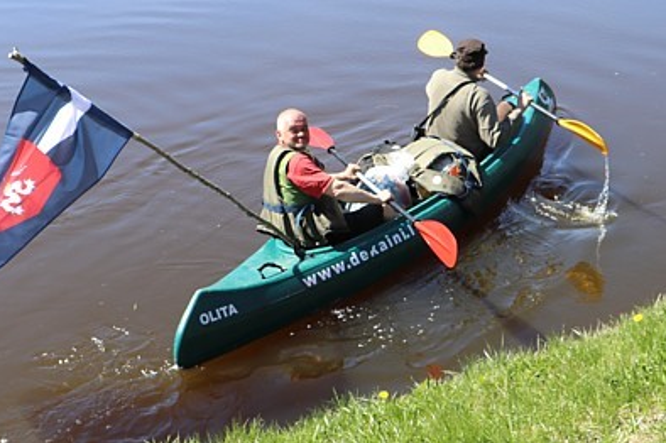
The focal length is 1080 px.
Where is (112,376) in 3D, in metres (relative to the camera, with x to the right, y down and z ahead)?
(-1.71, 1.19, 8.44)

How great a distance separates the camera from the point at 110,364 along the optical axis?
8565 millimetres

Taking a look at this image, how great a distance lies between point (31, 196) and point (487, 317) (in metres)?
3.84

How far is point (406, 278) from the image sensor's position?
988cm

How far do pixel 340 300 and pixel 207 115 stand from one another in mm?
4618

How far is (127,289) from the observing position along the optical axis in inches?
377

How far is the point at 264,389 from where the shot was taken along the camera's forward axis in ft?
27.3

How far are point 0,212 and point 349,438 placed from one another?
3.20 meters

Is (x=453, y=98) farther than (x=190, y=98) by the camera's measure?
No

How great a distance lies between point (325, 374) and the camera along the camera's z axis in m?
8.44

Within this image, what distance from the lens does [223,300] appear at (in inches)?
332

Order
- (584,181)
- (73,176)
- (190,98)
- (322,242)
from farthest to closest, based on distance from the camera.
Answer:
(190,98)
(584,181)
(322,242)
(73,176)

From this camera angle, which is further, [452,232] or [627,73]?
[627,73]

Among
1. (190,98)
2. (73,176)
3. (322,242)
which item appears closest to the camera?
(73,176)

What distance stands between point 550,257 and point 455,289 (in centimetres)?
104

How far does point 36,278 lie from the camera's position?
977cm

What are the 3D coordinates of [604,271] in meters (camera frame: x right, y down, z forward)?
(2.43, 0.44, 9.64)

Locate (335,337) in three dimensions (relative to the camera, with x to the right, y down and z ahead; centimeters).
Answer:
(2, 96, 898)

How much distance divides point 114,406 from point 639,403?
13.2 feet

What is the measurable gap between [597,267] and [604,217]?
3.62 feet

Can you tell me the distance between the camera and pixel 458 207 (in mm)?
10321

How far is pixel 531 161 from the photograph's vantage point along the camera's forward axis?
470 inches
